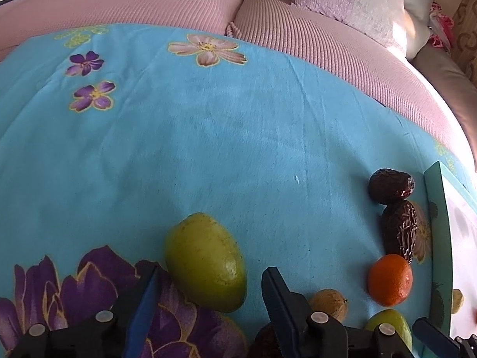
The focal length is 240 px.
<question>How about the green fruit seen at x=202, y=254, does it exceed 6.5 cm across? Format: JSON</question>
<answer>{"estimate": false}</answer>
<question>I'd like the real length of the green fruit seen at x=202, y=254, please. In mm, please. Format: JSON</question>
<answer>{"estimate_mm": 51}</answer>
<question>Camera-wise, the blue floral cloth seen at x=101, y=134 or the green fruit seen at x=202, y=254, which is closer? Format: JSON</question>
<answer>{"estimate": "green fruit"}</answer>
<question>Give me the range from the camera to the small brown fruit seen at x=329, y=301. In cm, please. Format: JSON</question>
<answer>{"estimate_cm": 11}</answer>
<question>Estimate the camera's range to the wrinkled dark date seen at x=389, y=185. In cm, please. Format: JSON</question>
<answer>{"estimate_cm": 16}</answer>
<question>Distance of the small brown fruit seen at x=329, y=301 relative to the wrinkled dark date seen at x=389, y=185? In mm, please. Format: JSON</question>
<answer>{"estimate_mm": 118}</answer>
